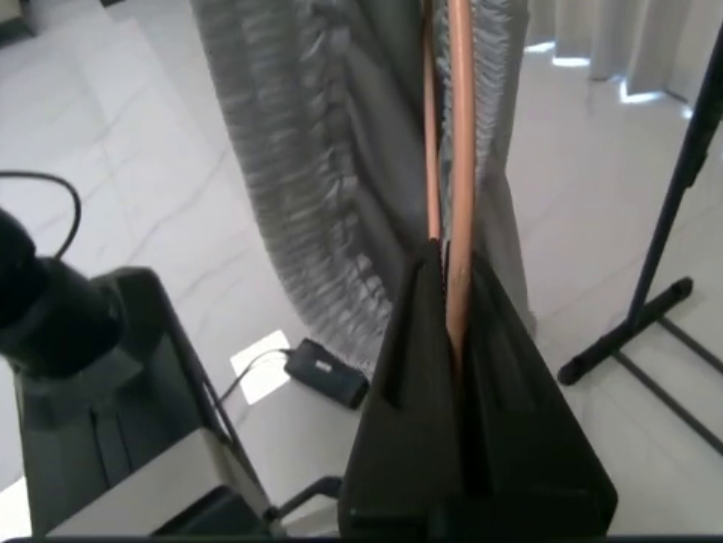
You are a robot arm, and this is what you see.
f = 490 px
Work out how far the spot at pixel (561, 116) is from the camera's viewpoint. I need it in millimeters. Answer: roughly 1577 millimeters
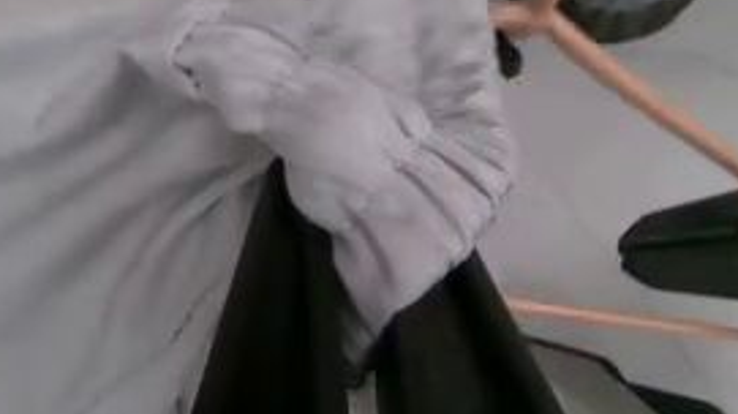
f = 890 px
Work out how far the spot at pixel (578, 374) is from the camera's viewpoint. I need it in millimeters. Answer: roughly 987 millimeters
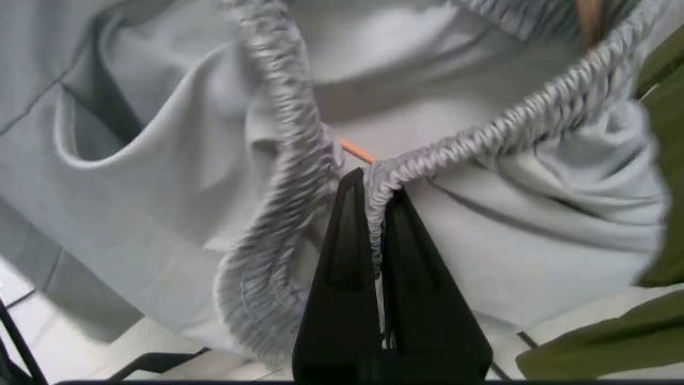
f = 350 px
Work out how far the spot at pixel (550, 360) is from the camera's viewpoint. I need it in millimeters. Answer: roughly 605 millimeters
